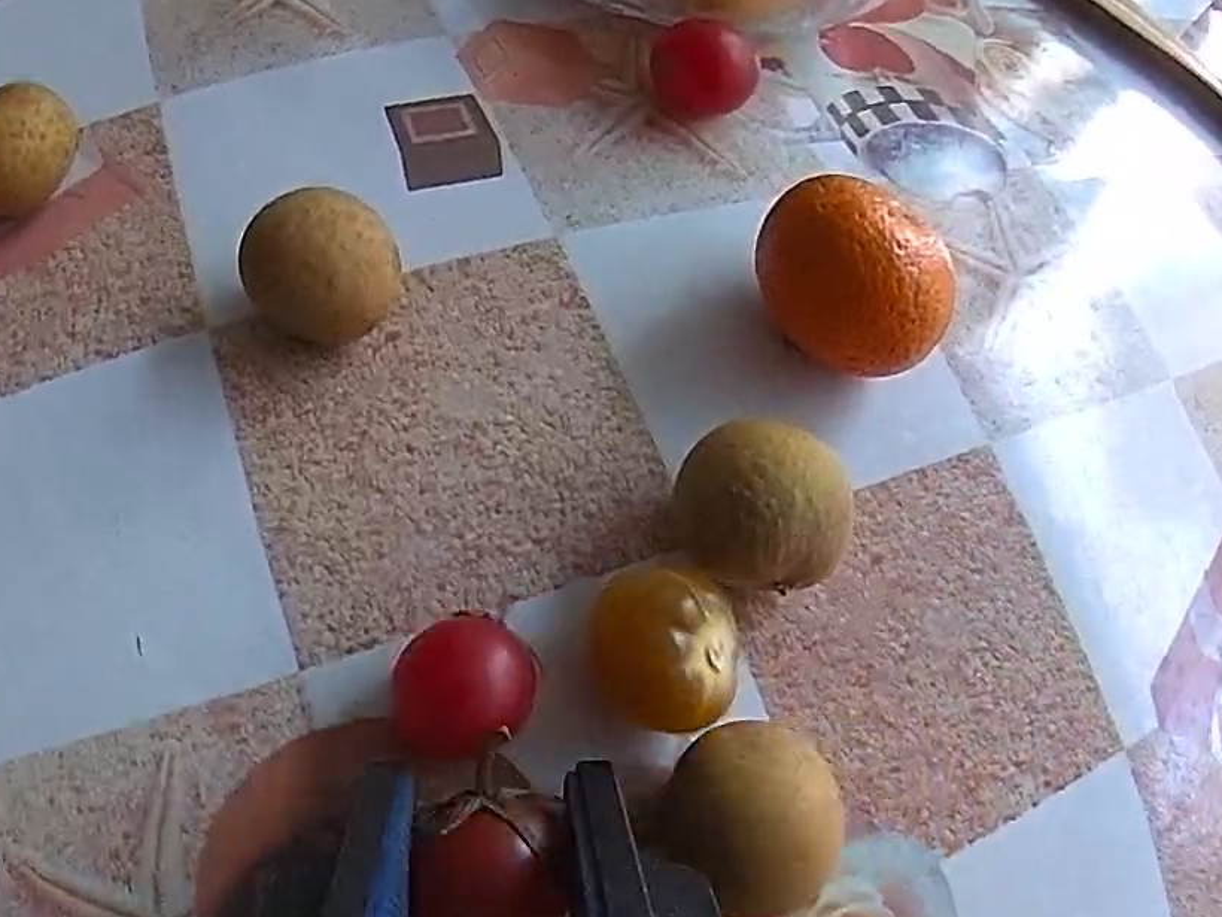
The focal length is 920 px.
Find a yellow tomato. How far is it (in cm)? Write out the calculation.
Pixel: (659, 647)
Edge pixels: (663, 562), (663, 734)
Span in the image = 734 − 562 = 172 px
Physical span ≈ 2.4 cm
Depth = focal length × physical span / span in the image = 920 × 2.4 / 172 = 12.8 cm
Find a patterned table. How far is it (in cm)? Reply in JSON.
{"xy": [67, 580], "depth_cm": 13.6}
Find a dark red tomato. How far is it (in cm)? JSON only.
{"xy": [485, 878], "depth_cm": 11.6}
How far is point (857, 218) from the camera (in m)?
0.134
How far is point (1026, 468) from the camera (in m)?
0.157
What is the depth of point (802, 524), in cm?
12.5
